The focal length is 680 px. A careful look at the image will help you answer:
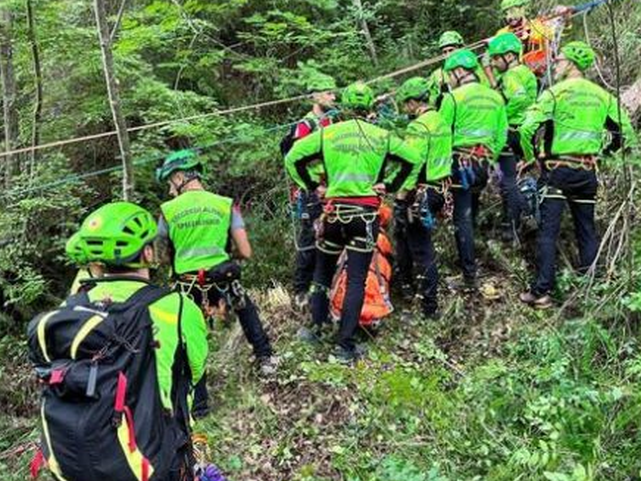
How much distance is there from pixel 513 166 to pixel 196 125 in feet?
11.0

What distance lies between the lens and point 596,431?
4169mm

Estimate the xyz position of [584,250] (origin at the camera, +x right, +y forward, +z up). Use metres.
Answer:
(2.46, 6.17, -0.10)

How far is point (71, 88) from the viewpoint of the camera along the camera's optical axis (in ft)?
28.1

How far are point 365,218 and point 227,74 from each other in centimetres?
529

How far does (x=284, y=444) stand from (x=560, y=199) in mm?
3291

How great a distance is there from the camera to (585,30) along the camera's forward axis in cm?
863

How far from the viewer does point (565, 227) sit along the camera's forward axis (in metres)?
6.94

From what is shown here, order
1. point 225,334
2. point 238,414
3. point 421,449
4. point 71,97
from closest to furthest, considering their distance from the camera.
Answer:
point 421,449
point 238,414
point 225,334
point 71,97

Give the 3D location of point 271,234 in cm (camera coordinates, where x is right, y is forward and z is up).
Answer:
(-60, 846, 7)

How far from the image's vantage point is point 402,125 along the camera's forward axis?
19.0 feet

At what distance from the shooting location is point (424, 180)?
6323 mm

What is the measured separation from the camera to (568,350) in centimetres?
523

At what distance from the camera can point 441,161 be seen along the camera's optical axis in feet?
20.8

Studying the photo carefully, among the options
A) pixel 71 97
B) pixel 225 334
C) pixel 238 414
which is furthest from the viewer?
pixel 71 97

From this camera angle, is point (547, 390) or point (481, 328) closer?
point (547, 390)

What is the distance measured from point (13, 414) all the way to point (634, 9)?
8.70 metres

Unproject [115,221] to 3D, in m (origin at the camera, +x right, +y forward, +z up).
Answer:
(-0.96, 3.25, 0.09)

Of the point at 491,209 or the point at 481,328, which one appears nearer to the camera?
the point at 481,328

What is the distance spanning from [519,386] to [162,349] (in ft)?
8.94

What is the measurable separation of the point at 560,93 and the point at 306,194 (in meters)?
2.59

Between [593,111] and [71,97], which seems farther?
[71,97]

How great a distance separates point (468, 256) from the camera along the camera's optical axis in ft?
21.5
